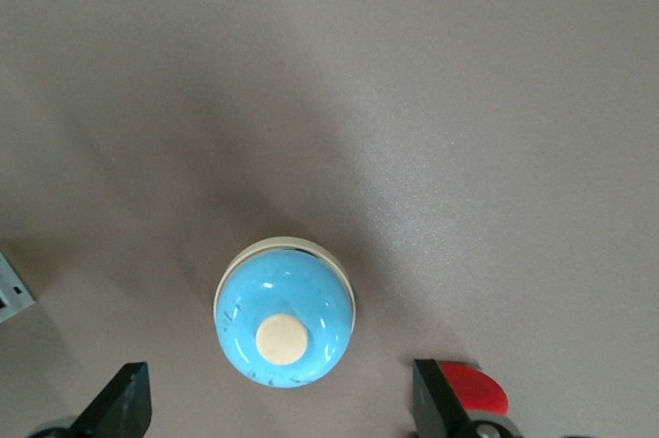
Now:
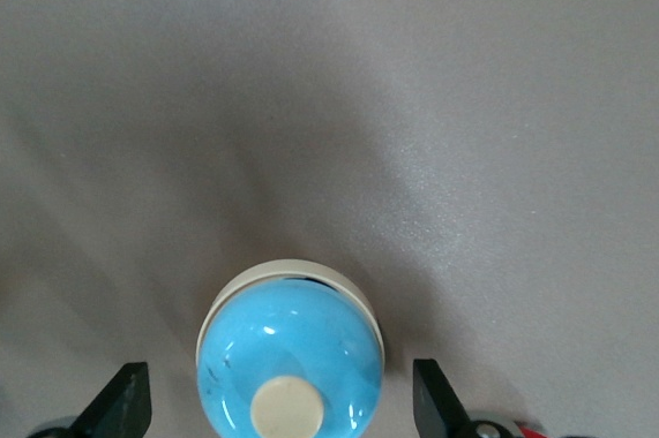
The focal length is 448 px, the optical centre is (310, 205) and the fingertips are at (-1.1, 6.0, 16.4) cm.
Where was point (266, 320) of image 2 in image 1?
[266, 278]
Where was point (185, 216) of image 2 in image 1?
[204, 202]
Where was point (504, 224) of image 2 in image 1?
[446, 209]
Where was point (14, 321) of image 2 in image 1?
[73, 285]
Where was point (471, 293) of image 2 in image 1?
[422, 262]
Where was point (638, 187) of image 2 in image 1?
[548, 181]
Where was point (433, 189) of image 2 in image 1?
[392, 183]
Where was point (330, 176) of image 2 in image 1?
[314, 173]
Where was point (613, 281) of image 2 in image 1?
[531, 253]
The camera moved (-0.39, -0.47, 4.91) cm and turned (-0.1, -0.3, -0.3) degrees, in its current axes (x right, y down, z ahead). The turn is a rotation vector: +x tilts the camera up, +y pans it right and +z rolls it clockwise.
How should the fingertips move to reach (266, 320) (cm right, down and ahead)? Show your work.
Same point in image 1: (266, 278)
Lens distortion: small
With the camera's turn undone = (266, 278) rotated by (0.1, 0.3, 0.3) degrees = (268, 277)
Disparity in y = 277 − 320 = -43 px
Pixels from centre = 277 − 205 = 72 px
Depth = (focal length × move down − pixels from centre × move ahead) ÷ disparity = (448 × (-0.47) − 72 × 4.91) ÷ (-43) = (-210.56 − 353.52) ÷ (-43) = -564.08 ÷ (-43) = 13.1 cm
Right of the camera = (x − centre x) × depth ÷ focal length = (266 − 310) × 13.1 ÷ 448 = -1.3 cm
Down from the camera = (y − centre y) × depth ÷ focal length = (320 − 205) × 13.1 ÷ 448 = 3.4 cm
Offset = (right, down, depth) − fingertips = (-1.3, 3.4, 13.1) − (-1.1, 6.0, 16.4) = (-0.2, -2.6, -3.3) cm
Between the fingers? no
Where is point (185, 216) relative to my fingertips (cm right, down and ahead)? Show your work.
Same point in image 1: (204, 202)
Lens distortion: small
With the camera's turn undone = (204, 202) rotated by (0.1, 0.3, 0.3) degrees = (206, 201)
Disparity in x = 206 − 185 = 21 px
Pixels from centre = 206 − 310 = -104 px
Depth = (focal length × move right − pixels from centre × move ahead) ÷ disparity = (448 × (-0.39) − (-104) × 4.91) ÷ 21 = (-174.72 − (-510.64)) ÷ 21 = 335.92 ÷ 21 = 16.0 cm
Right of the camera = (x − centre x) × depth ÷ focal length = (185 − 310) × 16.0 ÷ 448 = -4.5 cm
Down from the camera = (y − centre y) × depth ÷ focal length = (216 − 205) × 16.0 ÷ 448 = 0.4 cm
Offset = (right, down, depth) − fingertips = (-4.5, 0.4, 16.0) − (-1.1, 6.0, 16.4) = (-3.4, -5.6, -0.4) cm
Between the fingers? no
